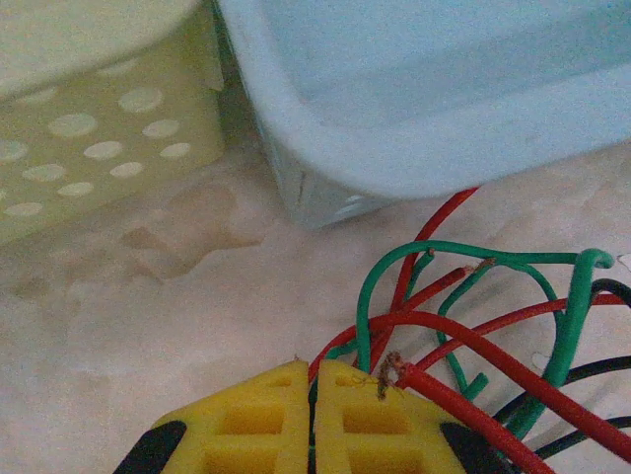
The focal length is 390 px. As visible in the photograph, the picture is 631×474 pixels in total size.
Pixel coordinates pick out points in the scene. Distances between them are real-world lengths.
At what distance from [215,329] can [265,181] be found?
53 millimetres

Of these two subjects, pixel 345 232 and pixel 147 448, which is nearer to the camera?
pixel 147 448

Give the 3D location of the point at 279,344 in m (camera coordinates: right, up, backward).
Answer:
(-0.010, -0.034, -0.126)

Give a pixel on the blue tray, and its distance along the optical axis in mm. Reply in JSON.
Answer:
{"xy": [394, 168], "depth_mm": 49}

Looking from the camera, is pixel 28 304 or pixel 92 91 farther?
pixel 28 304

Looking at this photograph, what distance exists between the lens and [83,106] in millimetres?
74

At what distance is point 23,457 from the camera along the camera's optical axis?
0.114m

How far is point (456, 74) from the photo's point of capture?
0.480 ft

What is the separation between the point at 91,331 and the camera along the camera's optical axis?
0.401ft

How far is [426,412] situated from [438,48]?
0.439 ft

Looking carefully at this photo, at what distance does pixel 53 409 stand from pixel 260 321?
6.8 cm

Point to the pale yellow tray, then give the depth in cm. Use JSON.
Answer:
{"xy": [100, 148], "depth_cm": 9.3}

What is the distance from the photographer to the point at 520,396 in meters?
0.125

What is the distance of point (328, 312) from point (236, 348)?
3.2cm

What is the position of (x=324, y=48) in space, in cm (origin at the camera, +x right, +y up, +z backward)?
(0.6, 7.1, -14.3)

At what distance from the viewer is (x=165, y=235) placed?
12.9 cm

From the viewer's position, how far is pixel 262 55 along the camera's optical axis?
0.164ft

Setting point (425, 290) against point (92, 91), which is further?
point (425, 290)

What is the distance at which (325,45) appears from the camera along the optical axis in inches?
5.63
